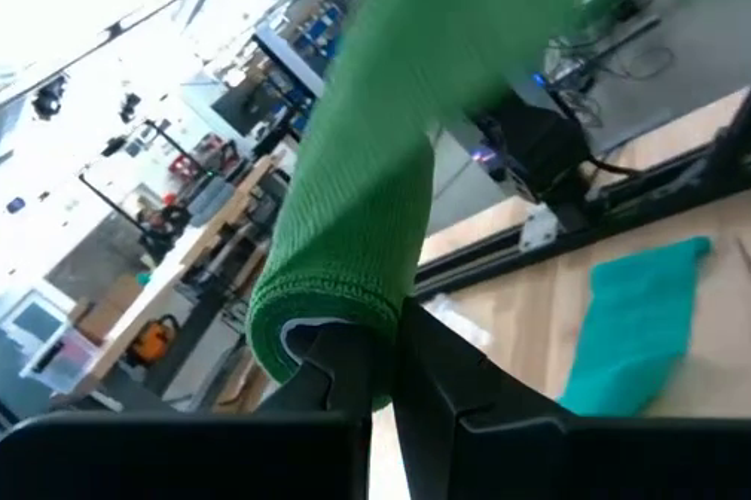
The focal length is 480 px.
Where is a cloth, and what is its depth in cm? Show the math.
Pixel: (637, 326)
Opposite edges: (588, 312), (687, 337)
Apparent size = sqrt((687 - 588)**2 + (337 - 312)**2) = 102 px
Actual size ~ 9.8 cm
Depth = focal length * actual size / apparent size = 480 * 9.8 / 102 = 46.1 cm
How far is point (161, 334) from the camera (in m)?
2.614
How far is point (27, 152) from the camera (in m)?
4.236
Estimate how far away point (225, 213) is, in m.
2.152
